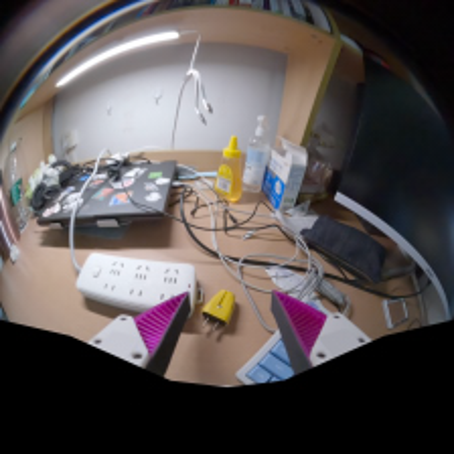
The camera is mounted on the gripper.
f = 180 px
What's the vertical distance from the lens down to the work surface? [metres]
around 0.222 m
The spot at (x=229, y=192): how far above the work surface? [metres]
around 0.028 m
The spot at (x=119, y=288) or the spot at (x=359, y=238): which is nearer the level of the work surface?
the spot at (x=119, y=288)
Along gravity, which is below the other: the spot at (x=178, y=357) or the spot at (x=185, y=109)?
the spot at (x=178, y=357)
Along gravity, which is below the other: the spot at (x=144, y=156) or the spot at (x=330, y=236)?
the spot at (x=330, y=236)
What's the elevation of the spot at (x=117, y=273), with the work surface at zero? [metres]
around 0.030 m
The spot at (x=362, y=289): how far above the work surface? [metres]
around 0.000 m
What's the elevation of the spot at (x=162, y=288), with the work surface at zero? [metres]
around 0.029 m
